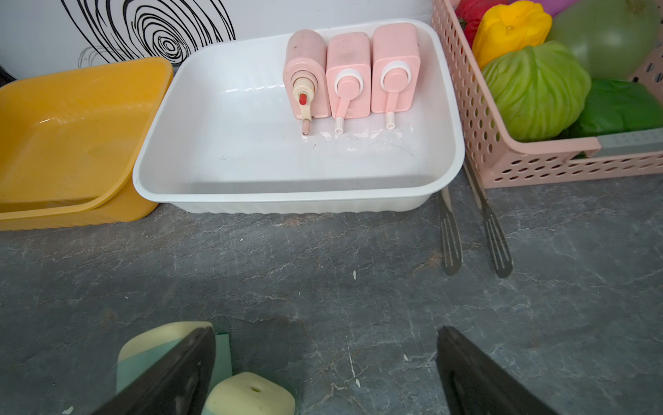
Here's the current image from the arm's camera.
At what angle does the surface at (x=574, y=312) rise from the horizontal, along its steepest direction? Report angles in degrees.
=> approx. 0°
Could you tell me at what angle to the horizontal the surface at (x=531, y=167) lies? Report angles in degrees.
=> approx. 83°
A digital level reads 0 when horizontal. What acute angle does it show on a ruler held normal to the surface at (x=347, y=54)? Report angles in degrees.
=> approx. 90°
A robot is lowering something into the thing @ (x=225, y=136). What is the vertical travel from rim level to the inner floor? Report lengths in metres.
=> approx. 0.071 m
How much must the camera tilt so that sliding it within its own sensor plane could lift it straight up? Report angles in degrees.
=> approx. 64°
